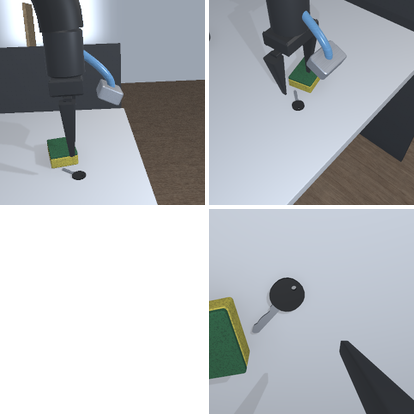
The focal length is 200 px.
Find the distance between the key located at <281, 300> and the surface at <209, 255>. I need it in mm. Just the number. 65
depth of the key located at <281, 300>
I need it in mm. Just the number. 161
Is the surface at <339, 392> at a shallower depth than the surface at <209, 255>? no
